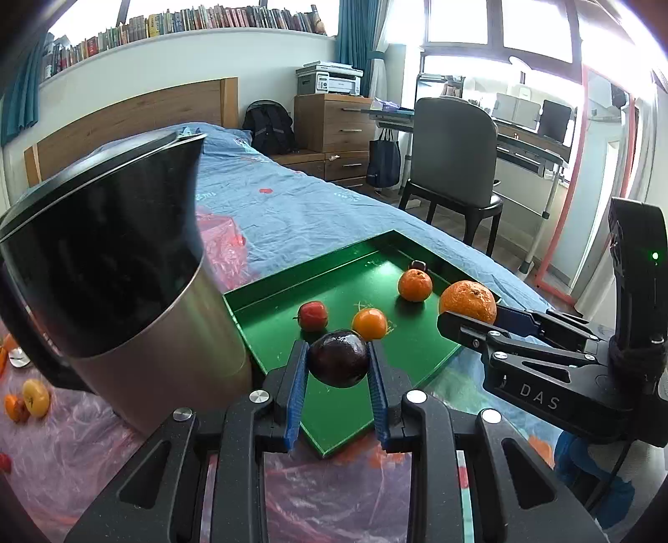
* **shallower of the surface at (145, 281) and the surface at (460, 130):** the surface at (145, 281)
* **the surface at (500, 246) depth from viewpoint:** 1.490m
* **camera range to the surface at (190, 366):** 0.131m
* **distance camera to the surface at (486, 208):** 0.961m
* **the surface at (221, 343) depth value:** 0.162m
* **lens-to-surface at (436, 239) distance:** 0.455m
